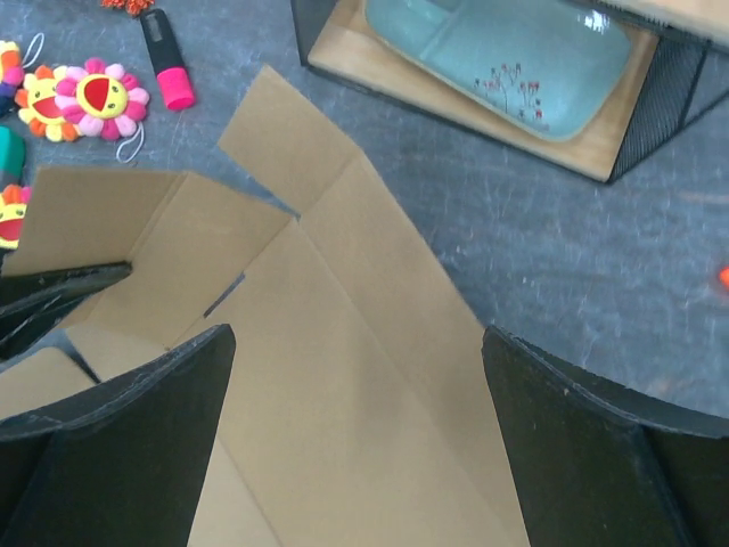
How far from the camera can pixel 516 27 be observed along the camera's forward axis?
39.0 centimetres

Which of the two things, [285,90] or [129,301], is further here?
[129,301]

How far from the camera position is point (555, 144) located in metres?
0.383

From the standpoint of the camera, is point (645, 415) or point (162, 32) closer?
point (645, 415)

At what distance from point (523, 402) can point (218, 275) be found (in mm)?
223

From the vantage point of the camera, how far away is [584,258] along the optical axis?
0.375 meters

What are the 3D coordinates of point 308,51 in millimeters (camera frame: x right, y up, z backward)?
(-49, 200, -397)

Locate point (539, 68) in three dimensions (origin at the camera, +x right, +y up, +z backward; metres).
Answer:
(0.154, 0.179, -0.384)

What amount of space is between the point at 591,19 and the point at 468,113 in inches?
5.07

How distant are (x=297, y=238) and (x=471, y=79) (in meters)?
0.232

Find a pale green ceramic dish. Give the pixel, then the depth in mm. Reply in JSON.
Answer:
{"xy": [501, 57], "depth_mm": 387}

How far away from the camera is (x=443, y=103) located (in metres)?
0.390

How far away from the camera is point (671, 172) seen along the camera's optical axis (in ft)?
1.282

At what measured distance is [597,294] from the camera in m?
0.369

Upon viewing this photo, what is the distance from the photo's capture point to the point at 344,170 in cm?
22.2

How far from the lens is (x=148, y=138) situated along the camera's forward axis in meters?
0.400

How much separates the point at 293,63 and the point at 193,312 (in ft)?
0.828

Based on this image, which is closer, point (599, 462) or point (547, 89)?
point (599, 462)
